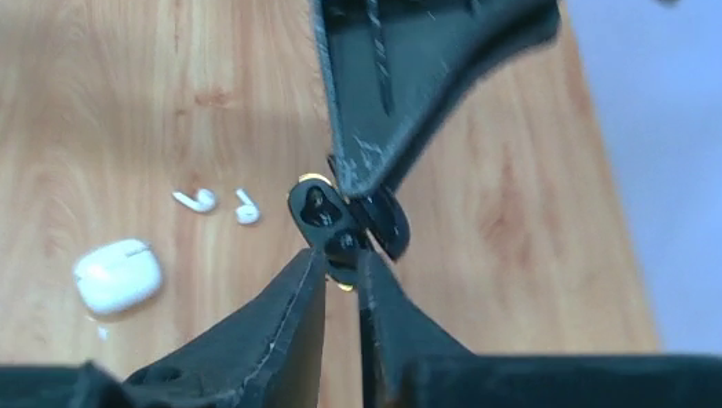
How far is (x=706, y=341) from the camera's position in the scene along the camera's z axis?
0.518 m

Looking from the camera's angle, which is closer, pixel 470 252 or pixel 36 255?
pixel 36 255

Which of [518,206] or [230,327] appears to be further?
[518,206]

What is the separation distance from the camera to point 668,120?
567mm

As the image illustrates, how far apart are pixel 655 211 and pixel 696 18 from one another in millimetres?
185

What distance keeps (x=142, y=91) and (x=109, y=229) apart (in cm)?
12.3

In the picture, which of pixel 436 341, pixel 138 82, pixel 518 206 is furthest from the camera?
pixel 518 206

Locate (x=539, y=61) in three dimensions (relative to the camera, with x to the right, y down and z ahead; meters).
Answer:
(0.203, -0.162, 0.667)

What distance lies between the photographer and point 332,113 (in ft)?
0.766

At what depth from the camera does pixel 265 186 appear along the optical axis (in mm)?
490

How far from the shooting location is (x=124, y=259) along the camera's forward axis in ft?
1.333

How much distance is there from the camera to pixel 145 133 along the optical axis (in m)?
0.473

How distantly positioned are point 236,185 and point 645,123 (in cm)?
41.1

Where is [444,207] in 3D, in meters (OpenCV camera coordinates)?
(0.076, 0.003, 0.543)

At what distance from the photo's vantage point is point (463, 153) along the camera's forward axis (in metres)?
0.577

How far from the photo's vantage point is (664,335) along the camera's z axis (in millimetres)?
561

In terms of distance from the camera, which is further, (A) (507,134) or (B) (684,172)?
(A) (507,134)

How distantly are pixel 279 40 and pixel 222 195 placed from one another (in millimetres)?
170

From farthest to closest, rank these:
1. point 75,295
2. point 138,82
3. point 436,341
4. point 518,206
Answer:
point 518,206 > point 138,82 > point 75,295 > point 436,341

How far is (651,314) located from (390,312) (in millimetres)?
557

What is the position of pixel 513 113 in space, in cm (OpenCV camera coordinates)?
(16.0, -9.5, 61.9)

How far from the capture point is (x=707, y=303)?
518mm

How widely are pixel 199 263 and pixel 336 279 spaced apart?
0.748 feet
